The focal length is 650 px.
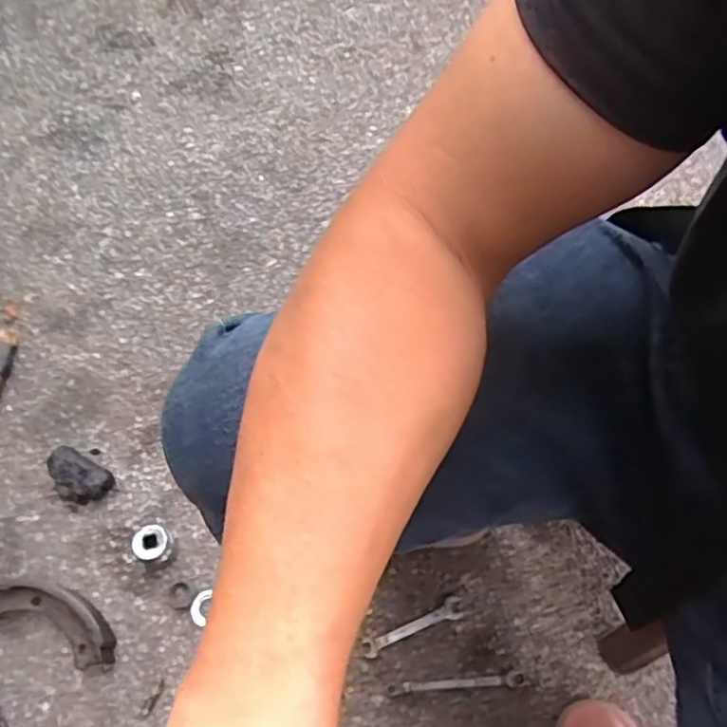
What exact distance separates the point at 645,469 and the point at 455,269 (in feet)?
0.721

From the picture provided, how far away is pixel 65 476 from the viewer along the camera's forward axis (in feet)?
2.301

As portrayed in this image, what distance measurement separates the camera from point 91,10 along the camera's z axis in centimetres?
110.0

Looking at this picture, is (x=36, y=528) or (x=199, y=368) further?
(x=36, y=528)

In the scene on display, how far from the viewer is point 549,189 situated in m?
0.248

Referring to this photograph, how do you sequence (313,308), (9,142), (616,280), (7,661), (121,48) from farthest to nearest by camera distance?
(121,48) → (9,142) → (7,661) → (616,280) → (313,308)

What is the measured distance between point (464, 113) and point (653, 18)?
69 millimetres

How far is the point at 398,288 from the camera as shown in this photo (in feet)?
0.813

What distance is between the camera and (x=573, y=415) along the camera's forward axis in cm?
36.6

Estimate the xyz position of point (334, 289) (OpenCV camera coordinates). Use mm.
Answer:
(-11, -29, 252)

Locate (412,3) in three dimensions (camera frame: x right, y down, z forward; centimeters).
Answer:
(8.3, -61.3, 110.6)

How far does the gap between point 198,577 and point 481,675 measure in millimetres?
311

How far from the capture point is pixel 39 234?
88.3cm

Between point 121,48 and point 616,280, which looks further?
point 121,48

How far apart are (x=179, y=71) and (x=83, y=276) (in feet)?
1.309

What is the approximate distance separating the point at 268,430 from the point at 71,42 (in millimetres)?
1088

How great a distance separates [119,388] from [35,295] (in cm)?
18.3

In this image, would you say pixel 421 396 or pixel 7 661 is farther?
pixel 7 661

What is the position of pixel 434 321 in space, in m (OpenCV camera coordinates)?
(0.027, -0.016, 0.251)

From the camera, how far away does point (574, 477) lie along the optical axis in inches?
15.61

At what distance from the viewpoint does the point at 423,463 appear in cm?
24.5

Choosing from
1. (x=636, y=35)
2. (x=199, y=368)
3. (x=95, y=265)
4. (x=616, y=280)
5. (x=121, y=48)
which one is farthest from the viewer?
(x=121, y=48)

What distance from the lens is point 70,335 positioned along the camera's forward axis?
2.683 ft
